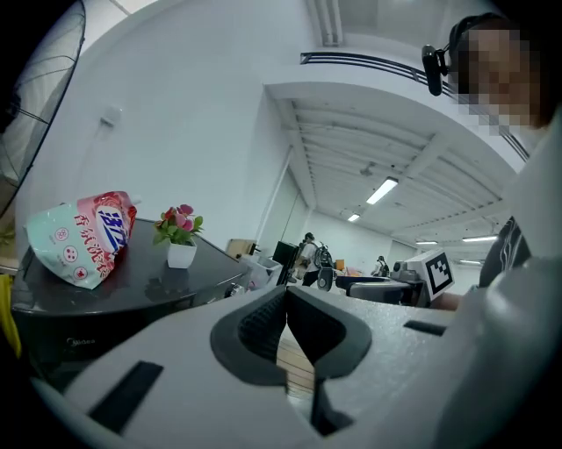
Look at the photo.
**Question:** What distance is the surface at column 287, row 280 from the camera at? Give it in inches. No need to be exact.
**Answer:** 105 in

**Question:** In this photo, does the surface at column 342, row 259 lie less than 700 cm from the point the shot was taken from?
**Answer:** yes

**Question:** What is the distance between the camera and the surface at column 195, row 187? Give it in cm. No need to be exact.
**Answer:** 90 cm

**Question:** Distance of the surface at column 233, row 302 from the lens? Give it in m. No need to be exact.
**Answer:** 0.08 m

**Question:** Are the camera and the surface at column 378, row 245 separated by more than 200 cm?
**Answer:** yes

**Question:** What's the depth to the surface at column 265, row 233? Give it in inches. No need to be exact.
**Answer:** 102 in

